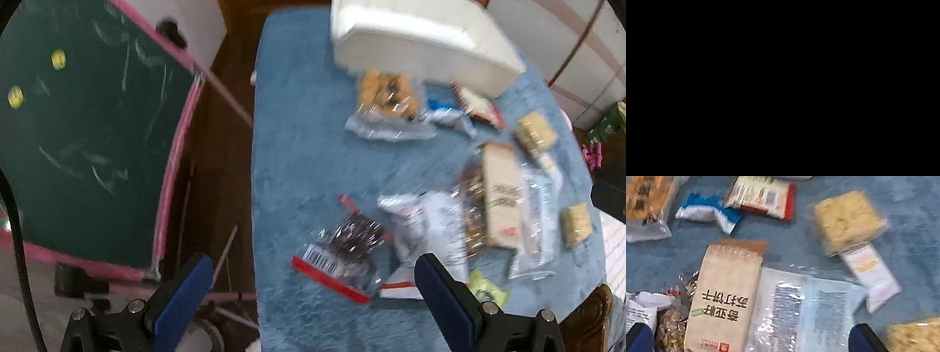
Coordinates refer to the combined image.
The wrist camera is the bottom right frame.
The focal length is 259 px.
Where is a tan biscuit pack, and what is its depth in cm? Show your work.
Pixel: (725, 300)
Endpoints: (694, 294), (753, 306)
Size in the image = √((753 - 694)² + (306 - 294)²) = 60 px
Physical size ≈ 6.0 cm
Distance = focal length × physical size / size in the image = 259 × 6.0 / 60 = 25.9 cm
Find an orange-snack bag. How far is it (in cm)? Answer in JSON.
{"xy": [642, 199], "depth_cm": 31.2}
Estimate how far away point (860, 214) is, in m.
0.28
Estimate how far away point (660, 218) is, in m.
0.30
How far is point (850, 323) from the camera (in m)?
0.24
